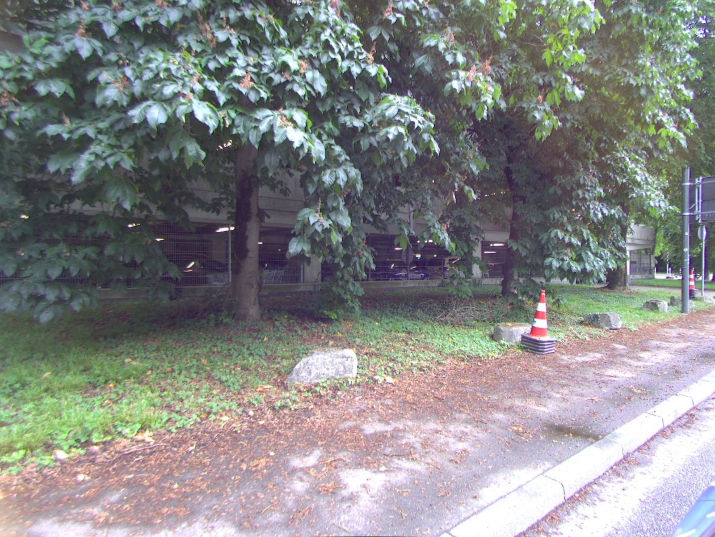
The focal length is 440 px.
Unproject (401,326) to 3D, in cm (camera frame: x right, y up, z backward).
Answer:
(79, -98, -782)

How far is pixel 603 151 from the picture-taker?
368 inches

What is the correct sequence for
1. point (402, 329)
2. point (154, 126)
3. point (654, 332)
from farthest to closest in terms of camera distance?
point (654, 332)
point (402, 329)
point (154, 126)

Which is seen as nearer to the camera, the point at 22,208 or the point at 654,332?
the point at 22,208

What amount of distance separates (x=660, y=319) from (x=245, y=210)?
10.1 metres

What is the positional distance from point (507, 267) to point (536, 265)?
261cm

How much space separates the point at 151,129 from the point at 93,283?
213cm

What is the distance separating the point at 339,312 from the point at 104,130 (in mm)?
5485

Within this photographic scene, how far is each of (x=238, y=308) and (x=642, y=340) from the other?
23.9ft

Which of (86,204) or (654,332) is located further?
(86,204)

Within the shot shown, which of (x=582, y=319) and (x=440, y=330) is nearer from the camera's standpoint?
(x=440, y=330)

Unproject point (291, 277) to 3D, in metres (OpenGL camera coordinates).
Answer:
(-1.93, -0.25, -12.96)

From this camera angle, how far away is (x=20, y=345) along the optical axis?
16.6 ft

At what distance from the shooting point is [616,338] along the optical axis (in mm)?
8101

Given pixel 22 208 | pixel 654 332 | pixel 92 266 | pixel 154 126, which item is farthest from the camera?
pixel 654 332

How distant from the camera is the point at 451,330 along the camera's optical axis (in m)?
7.77

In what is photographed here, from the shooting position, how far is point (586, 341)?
777cm

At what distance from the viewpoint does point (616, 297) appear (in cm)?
1498

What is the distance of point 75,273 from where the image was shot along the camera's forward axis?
475 centimetres

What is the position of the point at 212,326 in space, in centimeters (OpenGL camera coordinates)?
(-212, -82, -653)

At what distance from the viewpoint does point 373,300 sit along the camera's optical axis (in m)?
11.2

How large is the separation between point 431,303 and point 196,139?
8.34m

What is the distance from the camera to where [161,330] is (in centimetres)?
629
